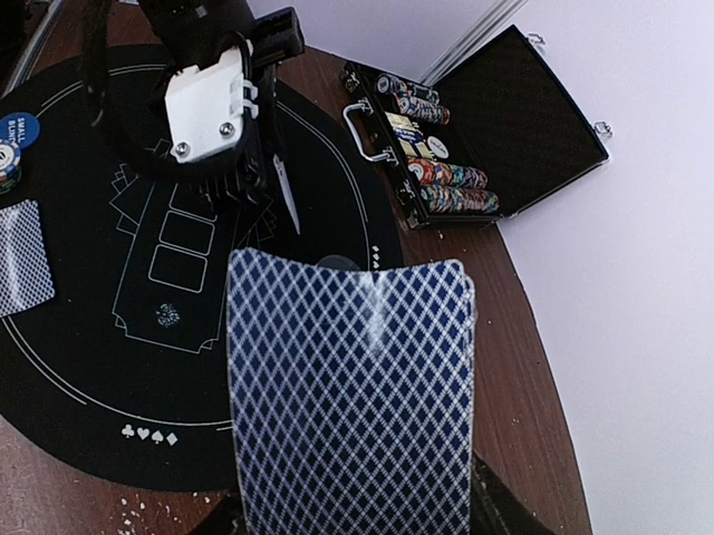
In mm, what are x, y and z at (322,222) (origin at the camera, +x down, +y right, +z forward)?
(-44, -41, 399)

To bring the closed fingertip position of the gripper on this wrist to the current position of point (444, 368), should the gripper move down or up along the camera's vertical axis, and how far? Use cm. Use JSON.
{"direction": "up", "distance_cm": 3.2}

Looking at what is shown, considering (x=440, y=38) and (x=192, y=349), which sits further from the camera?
(x=440, y=38)

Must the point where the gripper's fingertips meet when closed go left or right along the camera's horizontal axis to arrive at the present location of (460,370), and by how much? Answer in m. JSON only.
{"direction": "right", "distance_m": 0.020}

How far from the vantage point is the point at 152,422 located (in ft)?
0.729

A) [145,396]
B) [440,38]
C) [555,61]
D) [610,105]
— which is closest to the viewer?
[145,396]

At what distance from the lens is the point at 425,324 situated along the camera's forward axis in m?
0.082

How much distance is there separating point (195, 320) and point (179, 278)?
3.8cm

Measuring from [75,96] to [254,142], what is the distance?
0.926 ft

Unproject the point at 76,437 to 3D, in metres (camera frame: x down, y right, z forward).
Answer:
(0.116, -0.191, 0.185)

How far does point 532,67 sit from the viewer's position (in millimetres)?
541

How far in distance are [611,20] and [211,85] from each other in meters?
0.656

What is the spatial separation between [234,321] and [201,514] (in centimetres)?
23.7

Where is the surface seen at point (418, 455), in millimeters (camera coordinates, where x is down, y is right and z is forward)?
(40, 12, 72)

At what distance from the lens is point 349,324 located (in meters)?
0.079

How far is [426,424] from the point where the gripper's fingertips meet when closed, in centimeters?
3.0

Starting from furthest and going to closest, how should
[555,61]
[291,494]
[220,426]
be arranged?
[555,61] → [220,426] → [291,494]

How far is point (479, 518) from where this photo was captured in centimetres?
6.5

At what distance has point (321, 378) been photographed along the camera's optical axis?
0.073 meters

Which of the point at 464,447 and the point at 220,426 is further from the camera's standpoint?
the point at 220,426

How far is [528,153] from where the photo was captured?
56.4 centimetres

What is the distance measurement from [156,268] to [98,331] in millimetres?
71

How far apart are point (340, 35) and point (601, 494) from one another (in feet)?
3.044

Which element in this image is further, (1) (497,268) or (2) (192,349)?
(1) (497,268)

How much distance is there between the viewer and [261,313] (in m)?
0.072

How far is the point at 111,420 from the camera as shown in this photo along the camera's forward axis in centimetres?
20.5

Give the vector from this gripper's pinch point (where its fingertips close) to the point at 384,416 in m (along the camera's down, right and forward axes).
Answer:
(-0.023, 0.003, -0.018)
